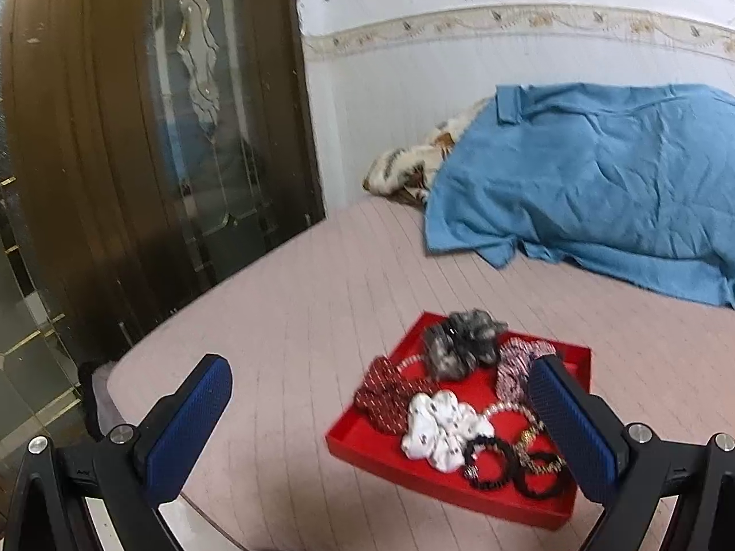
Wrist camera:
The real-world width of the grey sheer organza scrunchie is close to 3.4 inches.
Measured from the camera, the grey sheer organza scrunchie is 15.7 inches away.
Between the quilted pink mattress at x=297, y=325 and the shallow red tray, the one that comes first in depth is the shallow red tray.
